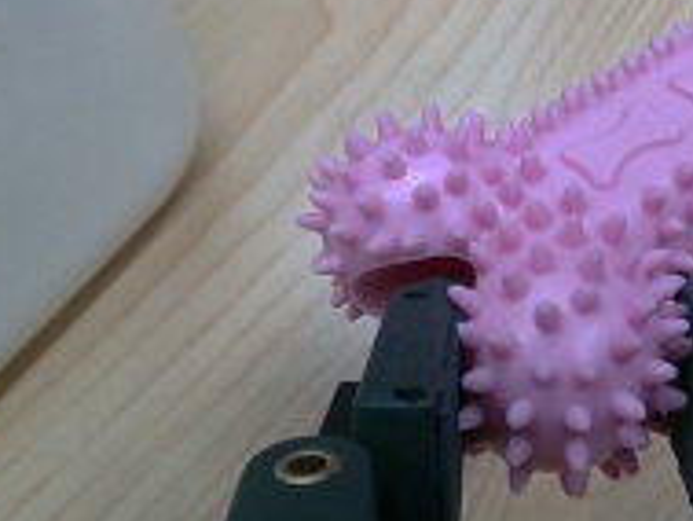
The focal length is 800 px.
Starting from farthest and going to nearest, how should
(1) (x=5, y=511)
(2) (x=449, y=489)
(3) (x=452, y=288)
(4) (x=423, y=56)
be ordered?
1. (4) (x=423, y=56)
2. (1) (x=5, y=511)
3. (3) (x=452, y=288)
4. (2) (x=449, y=489)

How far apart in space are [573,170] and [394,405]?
0.135ft

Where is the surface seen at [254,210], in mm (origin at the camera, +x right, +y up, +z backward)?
(-20, 11, -188)

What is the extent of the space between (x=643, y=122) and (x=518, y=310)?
0.031 meters

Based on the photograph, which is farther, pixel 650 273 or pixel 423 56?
pixel 423 56

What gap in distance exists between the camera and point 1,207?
14.4 centimetres

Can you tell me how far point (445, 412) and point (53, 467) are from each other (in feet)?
0.375

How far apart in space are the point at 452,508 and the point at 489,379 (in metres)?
0.017

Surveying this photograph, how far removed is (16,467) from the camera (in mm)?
167

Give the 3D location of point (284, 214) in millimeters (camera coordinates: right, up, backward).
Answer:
(-13, 10, -186)

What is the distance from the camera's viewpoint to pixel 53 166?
14.9cm

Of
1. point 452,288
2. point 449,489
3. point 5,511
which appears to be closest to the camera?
point 449,489

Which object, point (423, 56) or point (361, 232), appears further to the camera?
point (423, 56)

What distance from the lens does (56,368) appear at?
0.578 ft

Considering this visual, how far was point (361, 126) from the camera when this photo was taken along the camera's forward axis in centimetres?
19.5

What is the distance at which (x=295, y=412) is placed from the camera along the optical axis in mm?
162

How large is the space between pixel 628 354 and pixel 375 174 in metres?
0.037

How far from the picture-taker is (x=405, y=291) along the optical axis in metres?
0.098

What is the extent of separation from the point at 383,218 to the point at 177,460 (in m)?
0.086

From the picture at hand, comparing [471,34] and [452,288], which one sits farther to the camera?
[471,34]

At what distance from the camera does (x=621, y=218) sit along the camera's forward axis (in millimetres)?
90

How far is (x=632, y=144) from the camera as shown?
0.096 meters

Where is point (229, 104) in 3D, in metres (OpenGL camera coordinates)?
(-0.028, 0.038, -0.206)
